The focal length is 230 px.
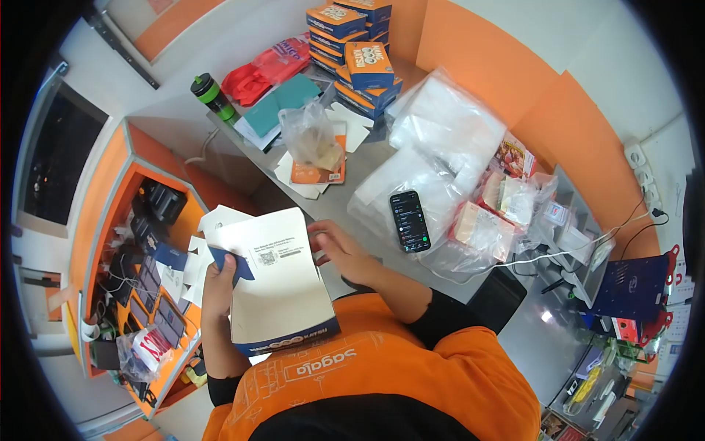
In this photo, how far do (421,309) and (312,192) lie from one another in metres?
0.436

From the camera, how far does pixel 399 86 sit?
57.3 cm

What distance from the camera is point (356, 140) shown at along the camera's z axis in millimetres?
664

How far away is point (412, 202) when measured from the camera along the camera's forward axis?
0.607 metres

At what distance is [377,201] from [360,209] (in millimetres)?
53

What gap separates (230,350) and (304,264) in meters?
0.220

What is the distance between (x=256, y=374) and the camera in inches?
9.27

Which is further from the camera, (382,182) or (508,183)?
(382,182)

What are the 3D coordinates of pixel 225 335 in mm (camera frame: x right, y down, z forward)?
(-231, 195, 311)

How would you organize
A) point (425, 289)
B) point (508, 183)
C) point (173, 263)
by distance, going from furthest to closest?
point (173, 263), point (508, 183), point (425, 289)

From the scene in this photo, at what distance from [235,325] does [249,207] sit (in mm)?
1375

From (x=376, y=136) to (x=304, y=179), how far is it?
0.959 feet

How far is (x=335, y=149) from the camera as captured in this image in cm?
62.5

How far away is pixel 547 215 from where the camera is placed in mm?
541

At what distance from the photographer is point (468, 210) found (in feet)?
1.779

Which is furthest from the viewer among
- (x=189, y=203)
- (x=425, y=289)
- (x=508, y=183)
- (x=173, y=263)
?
(x=189, y=203)

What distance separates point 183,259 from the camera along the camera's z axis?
54.4cm

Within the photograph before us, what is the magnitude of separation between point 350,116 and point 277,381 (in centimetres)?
70.9

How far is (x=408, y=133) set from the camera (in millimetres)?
635

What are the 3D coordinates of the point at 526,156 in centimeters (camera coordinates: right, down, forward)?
(62.9, -24.9, 62.8)

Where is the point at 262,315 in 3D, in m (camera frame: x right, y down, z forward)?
(-0.183, 0.178, 0.386)

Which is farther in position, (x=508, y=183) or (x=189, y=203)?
(x=189, y=203)
